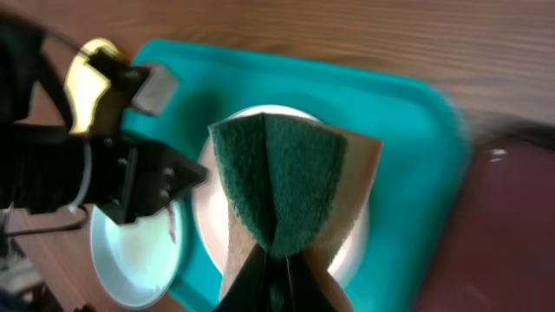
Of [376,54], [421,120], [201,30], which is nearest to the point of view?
[421,120]

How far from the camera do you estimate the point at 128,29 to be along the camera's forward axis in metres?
0.435

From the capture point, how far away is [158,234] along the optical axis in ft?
1.210

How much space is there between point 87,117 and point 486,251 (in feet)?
1.892

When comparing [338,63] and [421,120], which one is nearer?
[421,120]

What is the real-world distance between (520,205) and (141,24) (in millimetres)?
488

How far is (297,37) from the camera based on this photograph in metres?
0.281

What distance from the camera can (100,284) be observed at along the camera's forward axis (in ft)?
1.488

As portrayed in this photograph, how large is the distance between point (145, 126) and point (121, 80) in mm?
168

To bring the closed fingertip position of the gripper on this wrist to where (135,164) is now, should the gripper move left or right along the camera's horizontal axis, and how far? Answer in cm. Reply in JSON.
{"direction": "left", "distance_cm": 10.9}

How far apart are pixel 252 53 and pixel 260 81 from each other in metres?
0.030

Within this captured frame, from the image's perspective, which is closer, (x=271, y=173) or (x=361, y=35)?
(x=271, y=173)

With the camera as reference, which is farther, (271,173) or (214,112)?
(214,112)

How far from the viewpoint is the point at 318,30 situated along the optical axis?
10.61 inches

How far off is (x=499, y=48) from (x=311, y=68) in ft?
0.457

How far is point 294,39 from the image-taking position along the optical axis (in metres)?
0.283

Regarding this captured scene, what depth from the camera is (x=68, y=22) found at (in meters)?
0.540

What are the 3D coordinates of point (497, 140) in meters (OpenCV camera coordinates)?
(0.155, -0.010, 0.194)

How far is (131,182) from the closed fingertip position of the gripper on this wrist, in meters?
0.167

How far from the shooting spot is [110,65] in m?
0.247

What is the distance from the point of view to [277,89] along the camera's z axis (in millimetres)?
288

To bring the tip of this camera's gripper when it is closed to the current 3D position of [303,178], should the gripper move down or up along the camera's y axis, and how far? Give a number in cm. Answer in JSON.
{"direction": "up", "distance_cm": 2.7}

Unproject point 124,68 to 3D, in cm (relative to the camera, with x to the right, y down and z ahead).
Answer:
(-13.0, -7.4, 24.2)

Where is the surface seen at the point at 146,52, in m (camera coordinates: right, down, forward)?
(-0.185, -0.148, 0.404)

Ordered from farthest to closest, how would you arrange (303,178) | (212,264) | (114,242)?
(114,242) > (212,264) > (303,178)

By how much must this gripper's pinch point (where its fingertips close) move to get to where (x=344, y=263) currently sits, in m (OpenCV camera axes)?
(0.060, 0.059, 0.147)

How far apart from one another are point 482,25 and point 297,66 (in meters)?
0.144
